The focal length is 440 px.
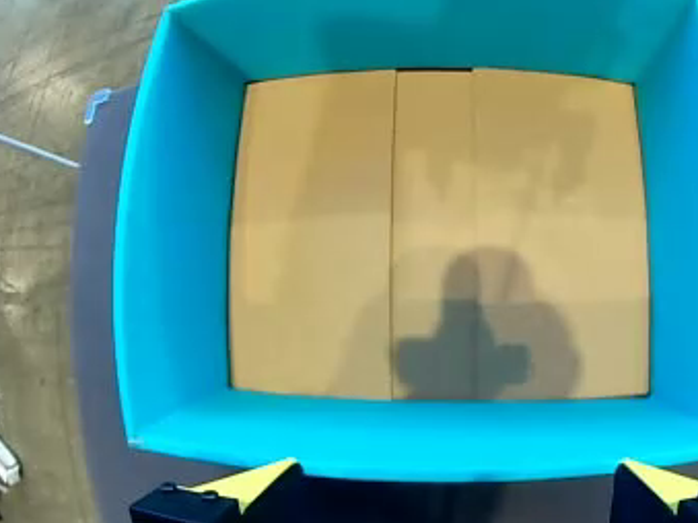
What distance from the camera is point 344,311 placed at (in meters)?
0.347

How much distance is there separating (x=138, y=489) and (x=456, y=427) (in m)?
0.369

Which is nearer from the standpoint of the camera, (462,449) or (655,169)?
(462,449)

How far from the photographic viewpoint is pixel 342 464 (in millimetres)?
202

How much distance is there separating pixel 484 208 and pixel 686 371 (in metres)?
0.196

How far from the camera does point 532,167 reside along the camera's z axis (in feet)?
1.054

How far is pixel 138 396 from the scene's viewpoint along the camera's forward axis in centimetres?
25.0

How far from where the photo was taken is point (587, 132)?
0.312 meters

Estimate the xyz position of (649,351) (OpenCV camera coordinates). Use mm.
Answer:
(237, 70, 282)

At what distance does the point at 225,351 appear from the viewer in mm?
367

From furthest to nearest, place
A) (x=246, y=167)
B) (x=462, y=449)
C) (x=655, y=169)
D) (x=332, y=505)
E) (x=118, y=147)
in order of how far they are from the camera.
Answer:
(x=118, y=147)
(x=246, y=167)
(x=332, y=505)
(x=655, y=169)
(x=462, y=449)

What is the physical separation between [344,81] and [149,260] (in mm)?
221

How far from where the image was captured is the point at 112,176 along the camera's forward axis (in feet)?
1.434

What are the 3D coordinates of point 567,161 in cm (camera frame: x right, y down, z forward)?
(17.2, -8.5, 31.4)

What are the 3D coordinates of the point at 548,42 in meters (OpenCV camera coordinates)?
(0.142, -0.176, 0.283)

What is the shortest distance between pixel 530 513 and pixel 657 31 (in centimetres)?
40.4

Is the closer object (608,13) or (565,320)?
(608,13)

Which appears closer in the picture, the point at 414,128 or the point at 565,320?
the point at 565,320

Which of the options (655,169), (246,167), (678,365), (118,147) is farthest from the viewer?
(118,147)

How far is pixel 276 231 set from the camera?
36.9 cm

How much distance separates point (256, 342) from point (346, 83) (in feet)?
0.774

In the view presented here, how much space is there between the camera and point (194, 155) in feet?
1.067

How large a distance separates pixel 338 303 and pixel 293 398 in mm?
85
